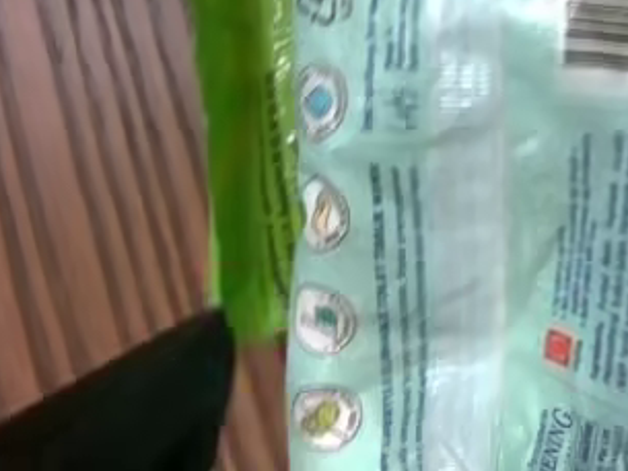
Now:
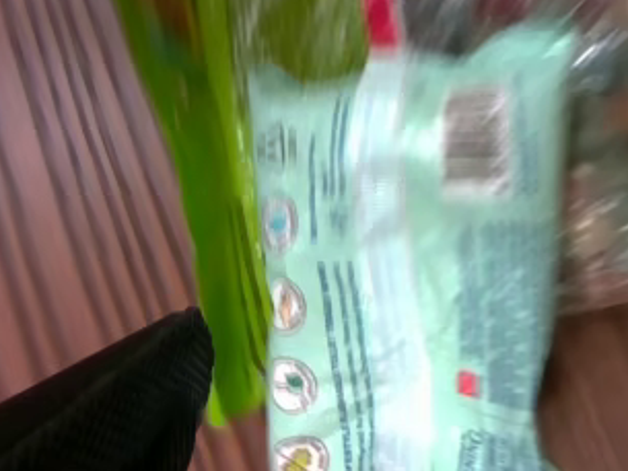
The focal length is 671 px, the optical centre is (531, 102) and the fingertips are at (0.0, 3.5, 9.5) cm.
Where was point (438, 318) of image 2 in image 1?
[529, 256]
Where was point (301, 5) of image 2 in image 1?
out of view
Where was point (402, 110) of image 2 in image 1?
out of view
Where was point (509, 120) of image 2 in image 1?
out of view
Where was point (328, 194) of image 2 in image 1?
[393, 70]
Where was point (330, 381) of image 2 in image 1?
[373, 321]
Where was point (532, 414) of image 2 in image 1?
out of view
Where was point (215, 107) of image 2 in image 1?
out of view
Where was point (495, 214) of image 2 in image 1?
out of view
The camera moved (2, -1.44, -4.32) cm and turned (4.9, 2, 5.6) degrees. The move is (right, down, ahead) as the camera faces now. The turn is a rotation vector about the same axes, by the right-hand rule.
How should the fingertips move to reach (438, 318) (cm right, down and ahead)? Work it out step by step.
In image 1: (529, 256)
Lens distortion: small
Corrected for the turn = (529, 256) rotated by (-4.9, -2, -5.6) degrees = (524, 318)
Disparity in x = 524 − 438 = 86 px
Pixels from centre = 524 − 531 = -7 px
Depth = (focal length × move right − pixels from centre × move ahead) ÷ disparity = (671 × 2 − (-7) × (-4.32)) ÷ 86 = (1342 − 30.24) ÷ 86 = 1311.76 ÷ 86 = 15.3 cm
Right of the camera = (x − centre x) × depth ÷ focal length = (438 − 531) × 15.3 ÷ 671 = -2.1 cm
Down from the camera = (y − centre y) × depth ÷ focal length = (318 − 102) × 15.3 ÷ 671 = 4.9 cm
From the fingertips = (right, down, depth) − fingertips = (-2.1, 4.9, 15.3) − (0.0, 3.5, 9.5) = (-2.1, 1.4, 5.8) cm
Is that point where the fingertips would close? no
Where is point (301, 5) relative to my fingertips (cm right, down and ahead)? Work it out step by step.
In image 1: out of view, so can't triangulate
Depth ≈ 18.3 cm
Right of the camera = (x − centre x) × depth ÷ focal length = (301 − 531) × 18.3 ÷ 671 = -6.3 cm
Down from the camera = (y − centre y) × depth ÷ focal length = (5 − 102) × 18.3 ÷ 671 = -2.6 cm
From the fingertips = (right, down, depth) − fingertips = (-6.3, -2.6, 18.3) − (0.0, 3.5, 9.5) = (-6.3, -6.1, 8.8) cm
Is that point where the fingertips would close? no
